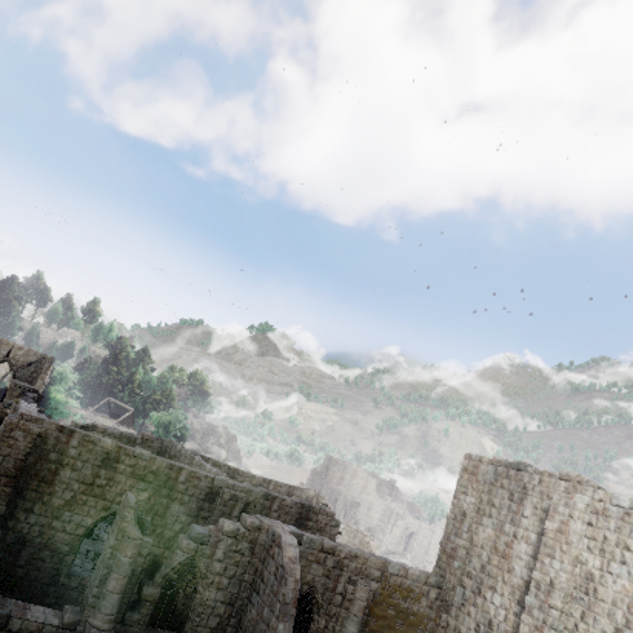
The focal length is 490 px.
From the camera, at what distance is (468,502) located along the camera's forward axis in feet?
78.3

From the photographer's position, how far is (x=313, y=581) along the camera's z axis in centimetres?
1969

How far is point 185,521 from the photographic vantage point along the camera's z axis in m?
21.2

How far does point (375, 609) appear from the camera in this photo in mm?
20899

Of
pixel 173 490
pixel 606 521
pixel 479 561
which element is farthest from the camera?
pixel 479 561

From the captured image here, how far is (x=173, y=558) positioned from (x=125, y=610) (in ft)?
7.73

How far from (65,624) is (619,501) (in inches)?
789

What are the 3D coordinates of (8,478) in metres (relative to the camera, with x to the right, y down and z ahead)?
(-12.11, 6.39, 17.48)

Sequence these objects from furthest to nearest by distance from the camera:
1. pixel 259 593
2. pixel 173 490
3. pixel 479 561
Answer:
pixel 479 561 → pixel 173 490 → pixel 259 593

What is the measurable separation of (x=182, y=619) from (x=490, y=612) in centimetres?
1320

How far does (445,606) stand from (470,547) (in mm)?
2834

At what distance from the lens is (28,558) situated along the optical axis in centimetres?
1773

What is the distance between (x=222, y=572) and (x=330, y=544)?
15.4ft

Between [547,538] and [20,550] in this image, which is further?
[547,538]

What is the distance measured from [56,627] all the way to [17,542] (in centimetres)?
433

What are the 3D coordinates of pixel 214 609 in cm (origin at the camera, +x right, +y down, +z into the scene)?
(-392, 1118, 1764)

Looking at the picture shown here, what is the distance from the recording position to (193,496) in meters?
21.4

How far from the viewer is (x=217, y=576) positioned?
17.8 m

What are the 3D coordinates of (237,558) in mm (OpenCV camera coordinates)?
(-3127, 9453, 18262)

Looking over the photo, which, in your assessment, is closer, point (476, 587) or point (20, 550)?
point (20, 550)

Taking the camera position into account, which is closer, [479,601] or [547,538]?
[547,538]

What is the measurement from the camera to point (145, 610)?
1640 centimetres

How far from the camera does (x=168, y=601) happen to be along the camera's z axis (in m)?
20.5
